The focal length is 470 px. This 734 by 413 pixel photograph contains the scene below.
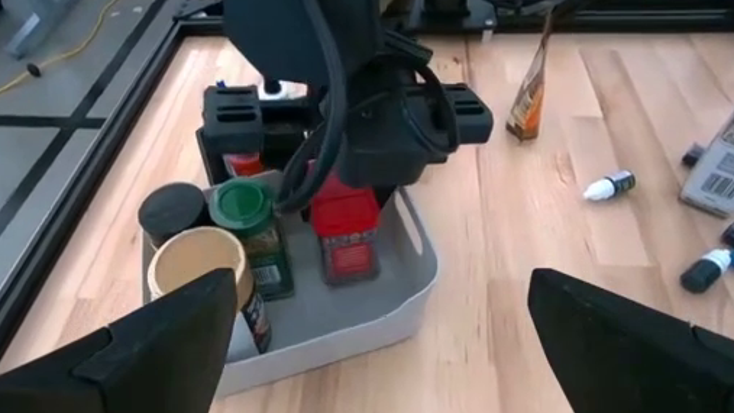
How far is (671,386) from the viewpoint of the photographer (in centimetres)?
6.9

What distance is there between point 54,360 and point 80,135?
6.829 feet

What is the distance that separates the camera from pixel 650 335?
0.073 m

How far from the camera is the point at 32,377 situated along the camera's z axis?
58mm

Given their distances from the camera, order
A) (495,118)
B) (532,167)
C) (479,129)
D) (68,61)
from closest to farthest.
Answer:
(479,129) → (532,167) → (495,118) → (68,61)

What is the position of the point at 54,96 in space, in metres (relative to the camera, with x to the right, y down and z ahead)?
(-1.367, -0.481, 1.970)

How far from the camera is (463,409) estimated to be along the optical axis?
0.324m

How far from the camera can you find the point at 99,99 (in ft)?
6.402

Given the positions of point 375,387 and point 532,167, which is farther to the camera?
point 532,167

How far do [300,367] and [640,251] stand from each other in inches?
11.67

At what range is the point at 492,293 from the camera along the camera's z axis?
0.381 meters

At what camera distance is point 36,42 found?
2.249m

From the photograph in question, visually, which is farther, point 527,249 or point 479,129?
point 527,249

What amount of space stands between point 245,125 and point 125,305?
0.726 feet

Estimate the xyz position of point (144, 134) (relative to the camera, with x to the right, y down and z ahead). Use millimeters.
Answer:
(-255, -83, 522)

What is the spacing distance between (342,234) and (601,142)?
30.8 centimetres

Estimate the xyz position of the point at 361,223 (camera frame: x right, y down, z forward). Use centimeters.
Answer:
(-0.5, 1.3, 33.9)

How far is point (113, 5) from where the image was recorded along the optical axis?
2.468 meters

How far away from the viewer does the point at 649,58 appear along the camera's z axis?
1.885 feet

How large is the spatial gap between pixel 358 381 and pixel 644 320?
285 mm

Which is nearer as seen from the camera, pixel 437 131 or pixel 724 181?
pixel 437 131

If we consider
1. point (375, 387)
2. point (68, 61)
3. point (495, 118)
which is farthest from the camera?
point (68, 61)

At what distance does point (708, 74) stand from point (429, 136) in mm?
494
